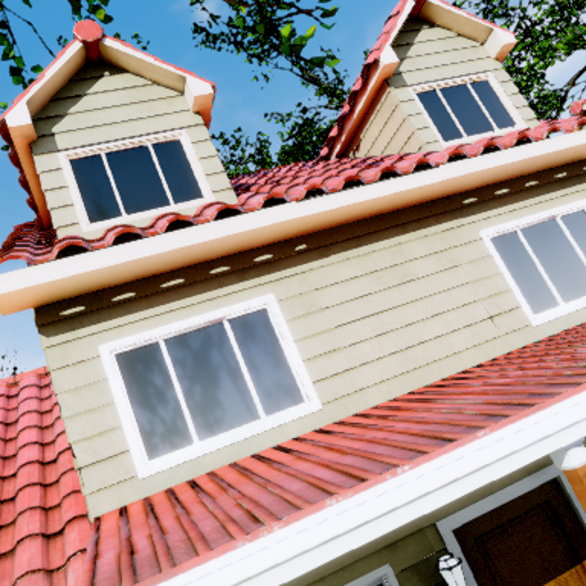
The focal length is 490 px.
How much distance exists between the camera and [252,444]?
4.85 meters

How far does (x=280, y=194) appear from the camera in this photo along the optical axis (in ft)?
18.0

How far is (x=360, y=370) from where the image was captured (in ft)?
18.1

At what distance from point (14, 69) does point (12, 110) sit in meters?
2.99

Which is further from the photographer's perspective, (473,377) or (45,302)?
(473,377)

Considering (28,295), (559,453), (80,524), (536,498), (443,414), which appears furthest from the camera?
(536,498)

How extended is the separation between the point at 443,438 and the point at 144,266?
3276mm

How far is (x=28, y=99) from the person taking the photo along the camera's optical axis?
5.43m

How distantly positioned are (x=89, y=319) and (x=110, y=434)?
3.98 ft

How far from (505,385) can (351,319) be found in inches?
70.4

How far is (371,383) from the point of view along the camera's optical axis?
18.0 ft

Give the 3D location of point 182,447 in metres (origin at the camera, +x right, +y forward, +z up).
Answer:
(-1.11, 4.70, -1.55)

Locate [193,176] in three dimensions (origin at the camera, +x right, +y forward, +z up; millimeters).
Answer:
(-1253, 5993, 1425)

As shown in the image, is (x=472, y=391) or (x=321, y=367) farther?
(x=321, y=367)

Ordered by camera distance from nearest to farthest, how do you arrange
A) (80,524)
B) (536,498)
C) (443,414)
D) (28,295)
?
(443,414) → (28,295) → (80,524) → (536,498)

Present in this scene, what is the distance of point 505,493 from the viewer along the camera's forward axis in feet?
17.7

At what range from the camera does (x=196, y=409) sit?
16.0 ft

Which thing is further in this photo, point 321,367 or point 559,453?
point 321,367

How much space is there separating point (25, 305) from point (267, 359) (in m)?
2.58

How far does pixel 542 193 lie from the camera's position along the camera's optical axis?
7.39m

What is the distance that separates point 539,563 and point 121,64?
7.56m

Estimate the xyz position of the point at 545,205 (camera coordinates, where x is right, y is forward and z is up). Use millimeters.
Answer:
(3458, 7316, 1195)

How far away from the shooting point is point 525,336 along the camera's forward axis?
6313 millimetres
